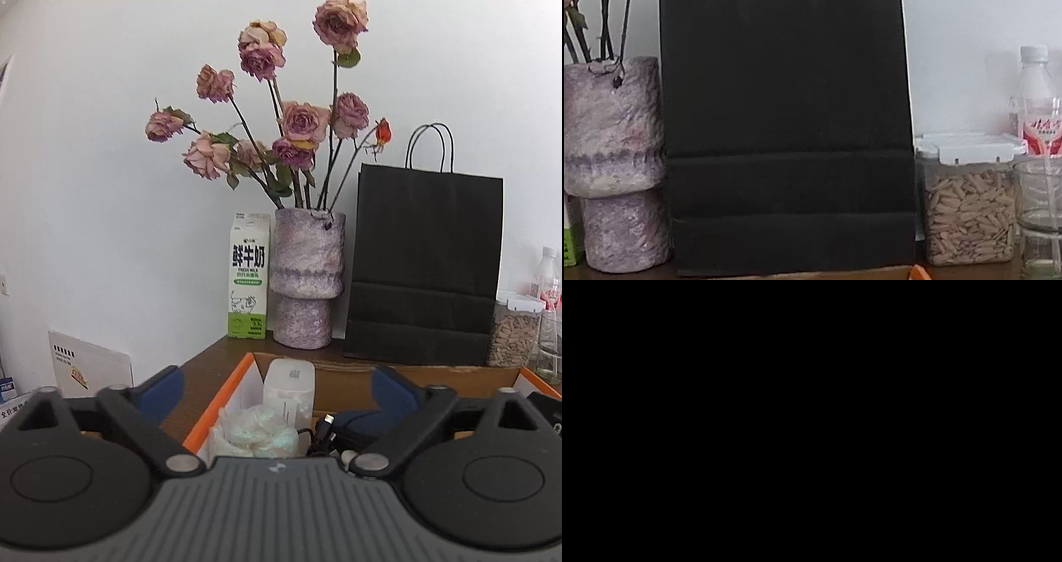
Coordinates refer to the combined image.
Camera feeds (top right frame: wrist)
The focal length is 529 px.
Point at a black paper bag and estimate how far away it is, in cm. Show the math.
Location: (786, 117)
Edge pixels: (662, 83), (906, 70)
Apparent size = √((906 - 662)² + (83 - 70)²) = 244 px
True size ≈ 24.9 cm
Distance = focal length × true size / apparent size = 529 × 24.9 / 244 = 54.0 cm
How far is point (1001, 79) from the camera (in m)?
0.571
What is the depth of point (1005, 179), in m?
0.493
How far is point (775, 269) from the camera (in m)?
0.553
